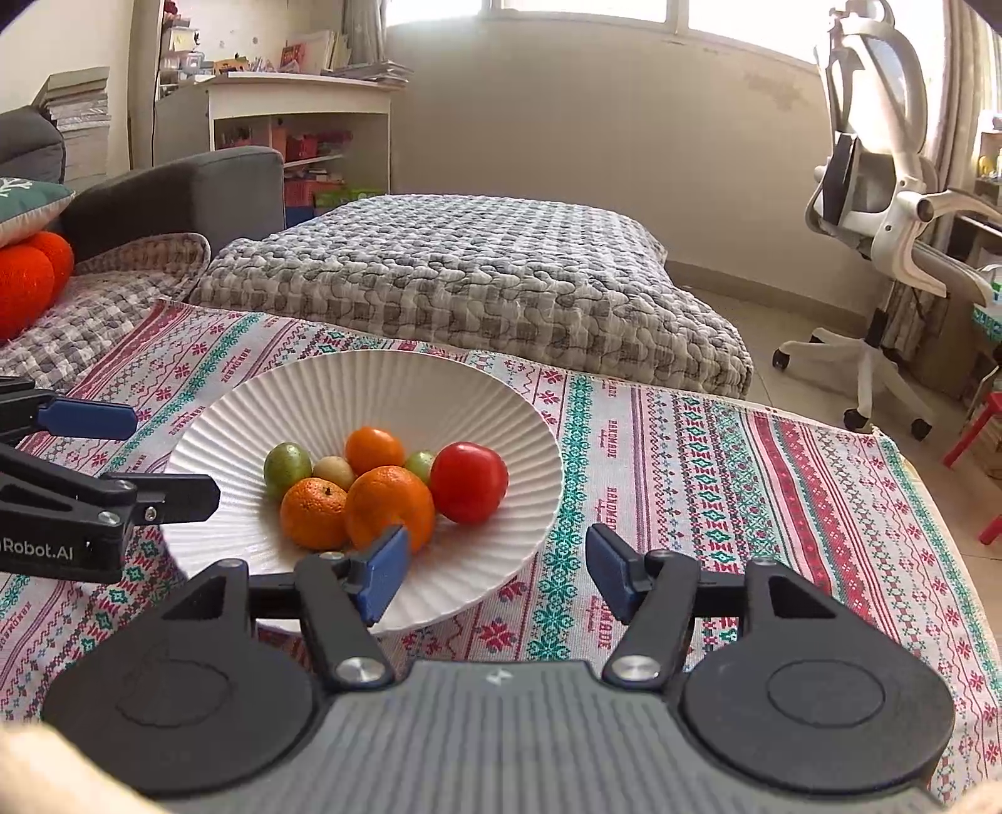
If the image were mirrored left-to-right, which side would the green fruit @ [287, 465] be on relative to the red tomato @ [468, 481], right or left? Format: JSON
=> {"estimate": "right"}
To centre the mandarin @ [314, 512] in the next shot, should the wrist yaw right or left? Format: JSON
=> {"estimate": "left"}
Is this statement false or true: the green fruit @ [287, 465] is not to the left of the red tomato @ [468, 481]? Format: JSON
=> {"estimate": "false"}
